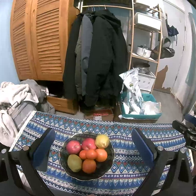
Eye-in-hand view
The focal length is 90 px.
<question>Is the patterned blue tablecloth @ (123, 135) or the dark bowl @ (63, 156) the nearer one?</question>
<answer>dark bowl</answer>
<question>What's the distance from my viewpoint to the spot at pixel (163, 82)? [centimeters] A rough figure will do.</question>
<answer>155</answer>
<question>From the camera's point of view, which is nearer: the spot at pixel (39, 130) or the spot at pixel (113, 60)?</question>
<answer>spot at pixel (39, 130)</answer>
<question>I want to know how far the dark bowl @ (63, 156) is from the spot at pixel (117, 142). [centimeters] A rough figure will do.</question>
<answer>27</answer>
<question>Looking at this photo, what's the depth of the spot at pixel (62, 100)? [centimeters] A rough figure will do.</question>
<answer>93</answer>
